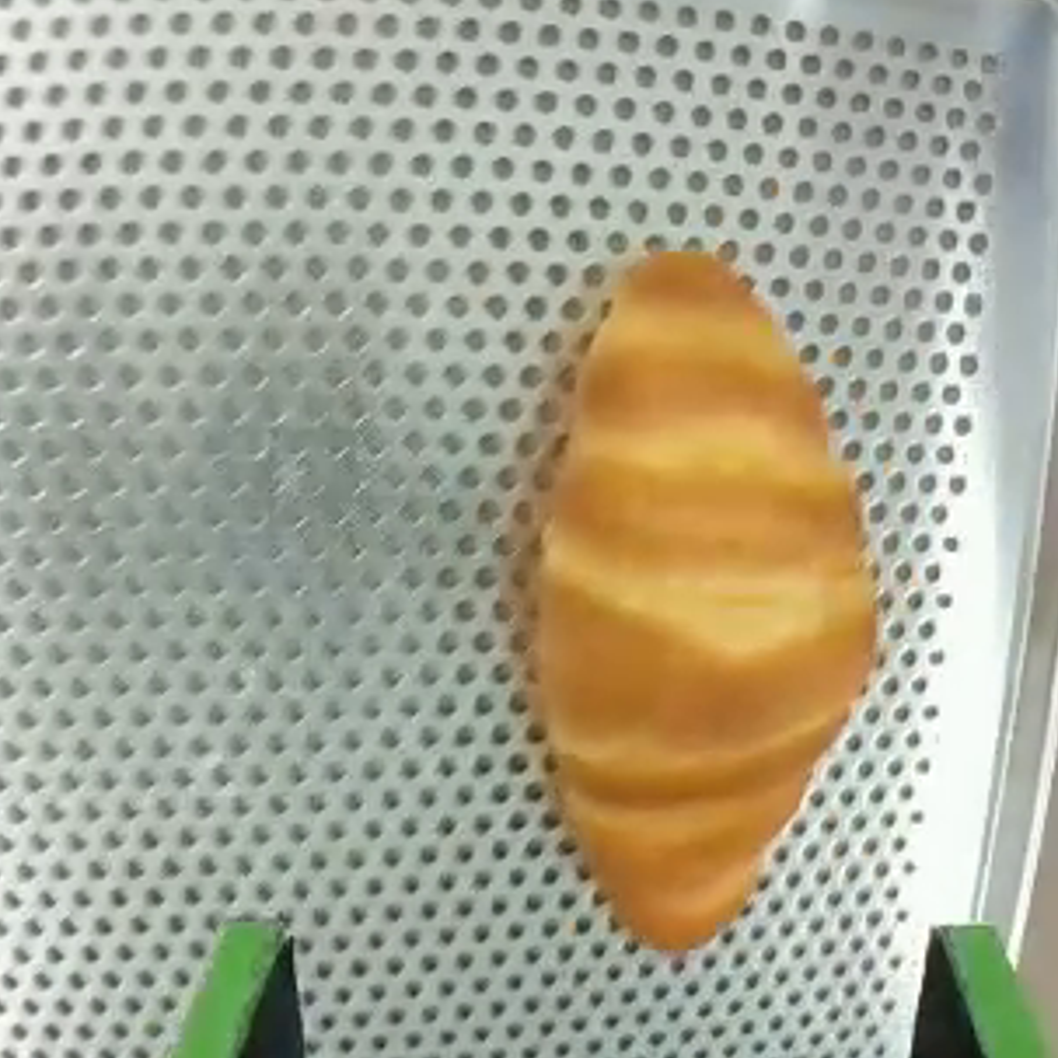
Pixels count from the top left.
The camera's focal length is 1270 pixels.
Prompt: Check whether the width of the croissant is under 200 millimeters.
Response: Yes

Prompt: How long is the croissant, measured along its longest visible side in millimetres? No need to be exact. Reply in plain English.
Response: Estimated 140 millimeters.

